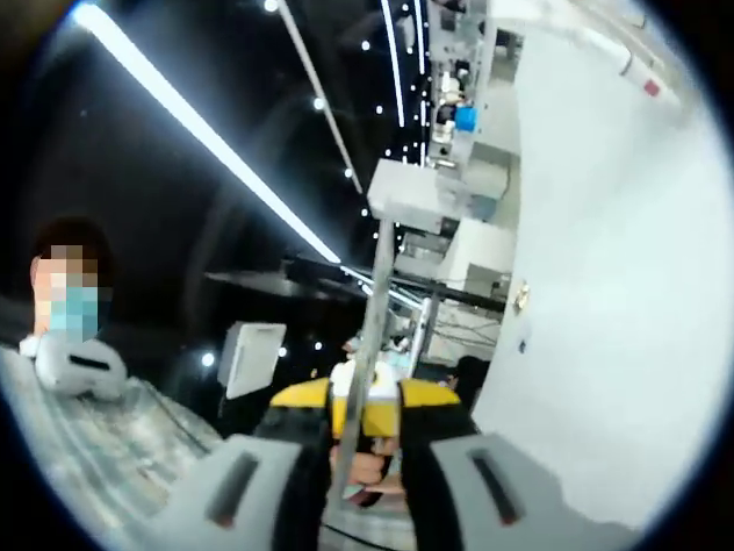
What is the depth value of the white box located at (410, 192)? 14.0 feet
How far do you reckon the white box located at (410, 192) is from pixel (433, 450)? 15.0 feet
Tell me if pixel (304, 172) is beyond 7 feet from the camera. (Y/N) Y
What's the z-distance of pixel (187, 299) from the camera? 6.1 feet
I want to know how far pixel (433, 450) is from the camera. 0.2 feet
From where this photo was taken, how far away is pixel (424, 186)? 13.8 feet
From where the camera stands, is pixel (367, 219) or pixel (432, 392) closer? Pixel (432, 392)
